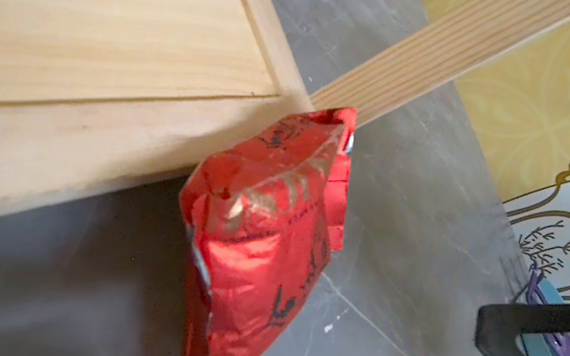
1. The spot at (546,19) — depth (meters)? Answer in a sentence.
The depth of the spot at (546,19) is 0.148 meters.
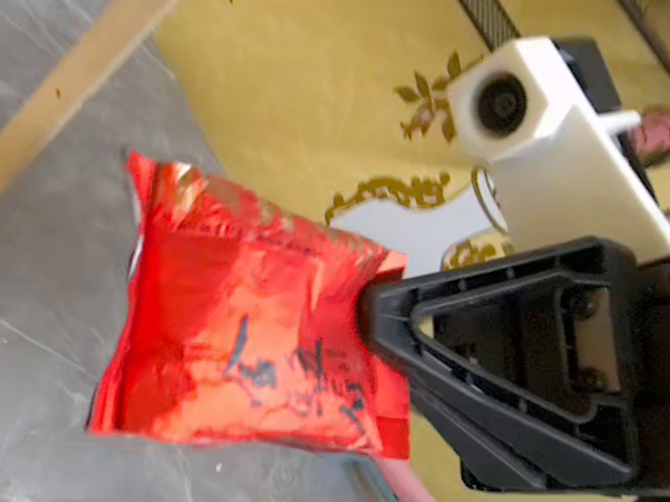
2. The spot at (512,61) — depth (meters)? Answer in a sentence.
The depth of the spot at (512,61) is 0.244 meters.
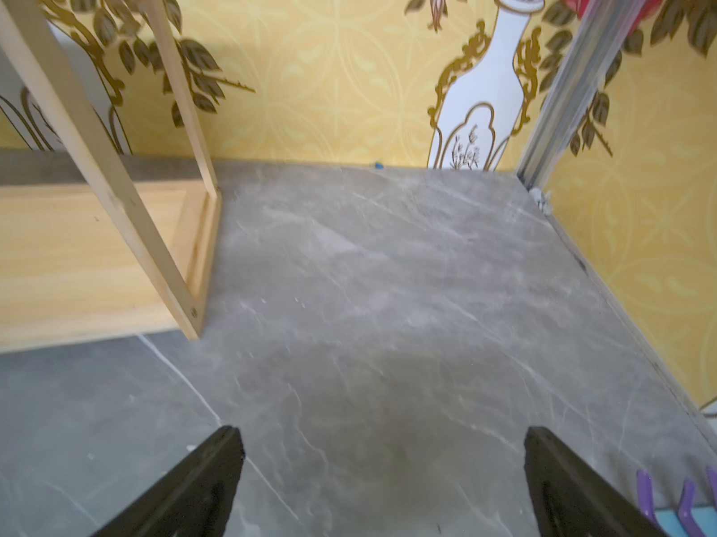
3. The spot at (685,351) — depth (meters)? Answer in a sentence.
The depth of the spot at (685,351) is 0.282 meters.
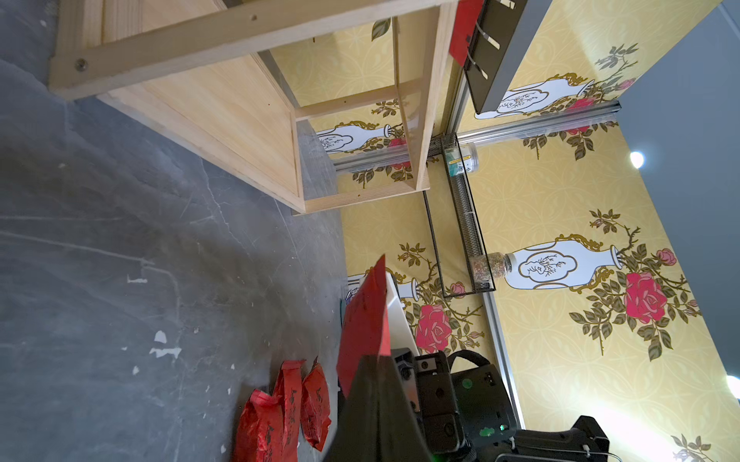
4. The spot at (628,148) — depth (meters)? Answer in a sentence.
The depth of the spot at (628,148) is 0.829 meters.
